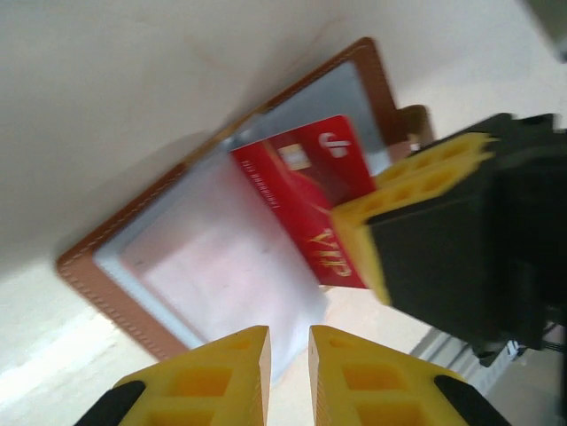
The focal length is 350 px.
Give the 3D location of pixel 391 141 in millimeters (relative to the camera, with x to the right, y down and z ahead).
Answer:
(54, -36, 176)

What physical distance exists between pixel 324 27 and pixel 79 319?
0.163m

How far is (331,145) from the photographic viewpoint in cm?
12.3

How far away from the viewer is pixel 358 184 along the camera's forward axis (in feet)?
0.423

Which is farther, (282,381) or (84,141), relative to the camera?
(282,381)

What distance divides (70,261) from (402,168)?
0.126m

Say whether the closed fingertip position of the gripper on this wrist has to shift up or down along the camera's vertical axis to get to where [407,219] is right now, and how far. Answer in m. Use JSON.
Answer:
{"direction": "up", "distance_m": 0.033}

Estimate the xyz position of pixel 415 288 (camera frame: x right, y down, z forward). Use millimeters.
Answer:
(41, 24, 109)

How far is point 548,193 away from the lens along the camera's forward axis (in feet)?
0.257

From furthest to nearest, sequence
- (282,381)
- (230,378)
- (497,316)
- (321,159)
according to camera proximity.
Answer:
(282,381), (321,159), (497,316), (230,378)

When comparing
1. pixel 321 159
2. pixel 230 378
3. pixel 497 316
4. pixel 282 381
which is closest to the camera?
pixel 230 378

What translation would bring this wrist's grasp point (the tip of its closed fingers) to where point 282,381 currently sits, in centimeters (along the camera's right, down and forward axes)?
(-0.3, 5.8, 9.8)

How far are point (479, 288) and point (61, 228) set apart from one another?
134 millimetres

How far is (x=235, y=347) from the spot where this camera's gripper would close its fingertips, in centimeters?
2.1

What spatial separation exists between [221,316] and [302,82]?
11.1 centimetres

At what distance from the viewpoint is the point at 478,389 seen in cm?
34.2

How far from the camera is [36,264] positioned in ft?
0.385

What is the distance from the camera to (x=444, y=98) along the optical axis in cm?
22.4

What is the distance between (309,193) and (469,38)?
17.6cm

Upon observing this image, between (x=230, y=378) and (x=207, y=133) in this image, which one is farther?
(x=207, y=133)

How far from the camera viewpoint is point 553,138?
92mm

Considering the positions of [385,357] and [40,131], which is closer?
[385,357]

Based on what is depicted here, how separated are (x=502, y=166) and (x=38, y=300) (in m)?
0.150

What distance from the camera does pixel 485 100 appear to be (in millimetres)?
251

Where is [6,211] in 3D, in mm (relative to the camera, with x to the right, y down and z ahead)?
(-89, 0, 110)

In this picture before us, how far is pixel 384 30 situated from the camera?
0.184 meters

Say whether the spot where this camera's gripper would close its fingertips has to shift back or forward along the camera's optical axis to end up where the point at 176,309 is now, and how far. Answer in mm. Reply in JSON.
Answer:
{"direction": "forward", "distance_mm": 44}
